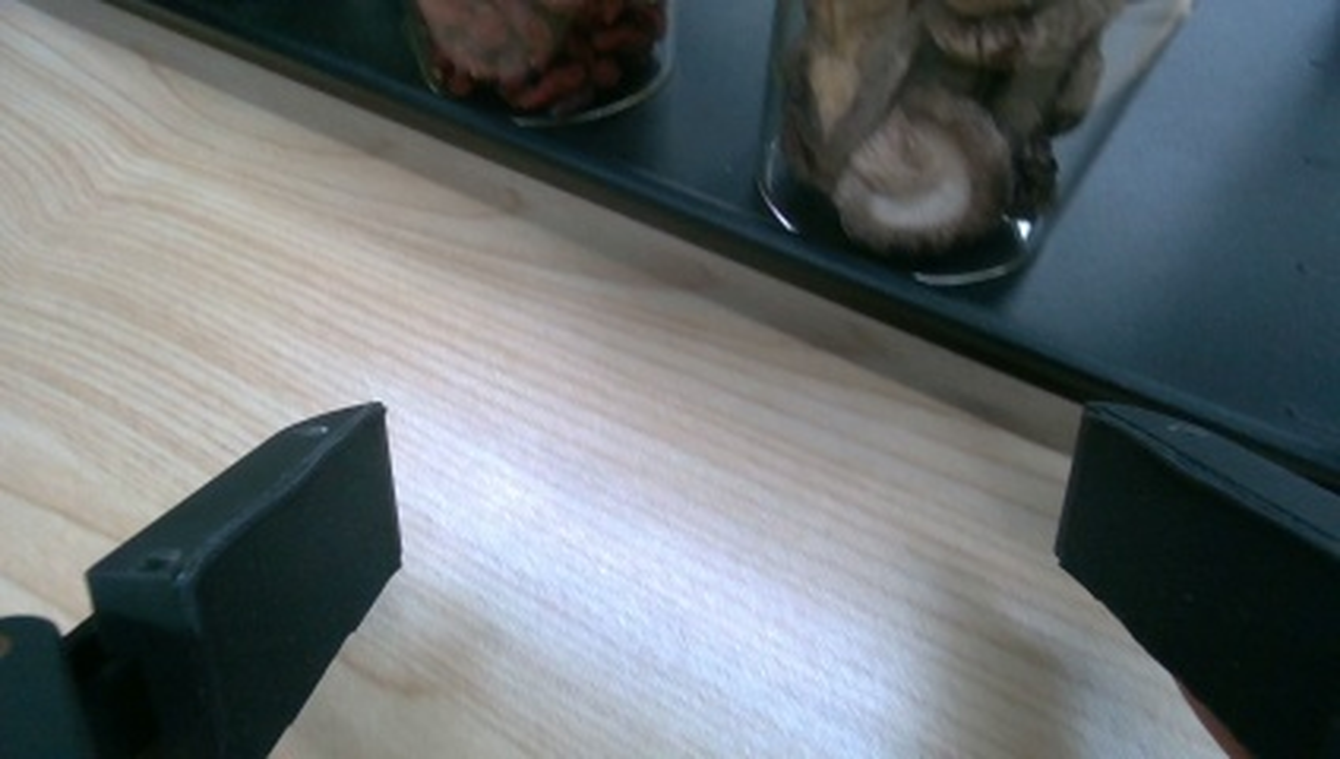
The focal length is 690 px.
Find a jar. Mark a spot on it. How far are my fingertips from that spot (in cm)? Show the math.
Where the fingertips would meet: pixel (723, 419), depth ~ 11.2 cm
Jar: pixel (560, 61), depth ~ 15.0 cm
Forward = object depth - fingertip depth = 15.0 - 11.2 = 3.8 cm
Right of the fingertips ~ -3.2 cm
Down from the fingertips ~ -7.6 cm
Straight-line distance = sqrt(forward**2 + right**2 + down**2) = sqrt(3.8**2 + (-3.2)**2 + (-7.6)**2) = 9.1 cm
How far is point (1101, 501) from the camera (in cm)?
7.7
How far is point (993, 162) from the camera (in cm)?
11.8
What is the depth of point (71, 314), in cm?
14.0
